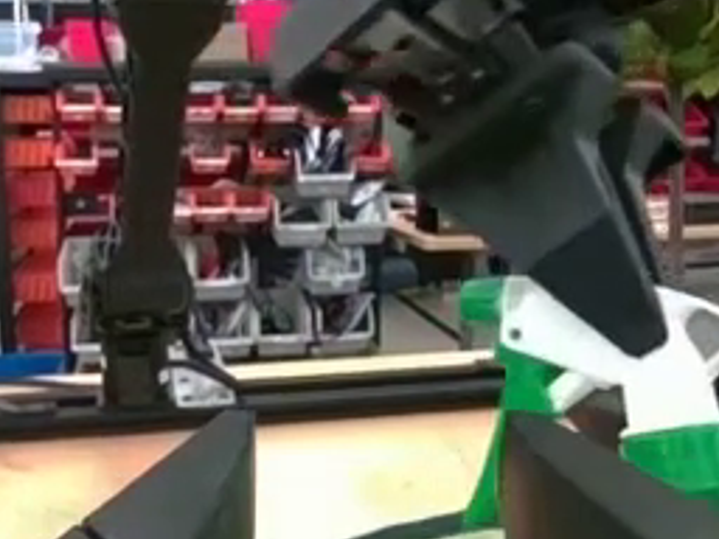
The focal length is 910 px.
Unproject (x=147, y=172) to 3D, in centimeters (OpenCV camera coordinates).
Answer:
(-15.7, -7.1, 66.4)

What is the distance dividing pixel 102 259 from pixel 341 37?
1.776 ft

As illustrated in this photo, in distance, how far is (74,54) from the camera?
8.154 ft

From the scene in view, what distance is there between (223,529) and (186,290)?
0.67m

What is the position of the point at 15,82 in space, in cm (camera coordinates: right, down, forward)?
(-95.1, -51.5, 245.5)

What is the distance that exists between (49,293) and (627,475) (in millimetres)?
2665

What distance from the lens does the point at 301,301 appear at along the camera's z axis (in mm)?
2400

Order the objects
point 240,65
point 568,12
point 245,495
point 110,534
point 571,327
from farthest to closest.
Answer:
point 240,65
point 568,12
point 571,327
point 245,495
point 110,534

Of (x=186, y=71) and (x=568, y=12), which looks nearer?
(x=568, y=12)

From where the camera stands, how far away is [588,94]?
246 mm

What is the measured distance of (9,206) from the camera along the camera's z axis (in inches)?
99.82

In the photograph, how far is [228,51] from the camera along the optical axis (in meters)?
2.34

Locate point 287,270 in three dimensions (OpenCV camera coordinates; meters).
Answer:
(-0.194, 0.005, 2.404)

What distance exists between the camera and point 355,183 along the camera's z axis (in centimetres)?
232.2

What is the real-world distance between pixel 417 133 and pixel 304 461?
1.550 feet

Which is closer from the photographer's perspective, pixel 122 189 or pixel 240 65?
pixel 122 189

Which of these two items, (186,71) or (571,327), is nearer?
(571,327)

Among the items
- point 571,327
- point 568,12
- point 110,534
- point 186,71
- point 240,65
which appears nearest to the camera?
point 110,534

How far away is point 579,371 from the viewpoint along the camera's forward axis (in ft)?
0.82

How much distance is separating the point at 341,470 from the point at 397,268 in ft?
7.29

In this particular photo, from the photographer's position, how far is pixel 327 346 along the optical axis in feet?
7.92

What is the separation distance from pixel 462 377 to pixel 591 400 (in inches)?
23.53

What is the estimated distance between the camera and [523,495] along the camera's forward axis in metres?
0.10
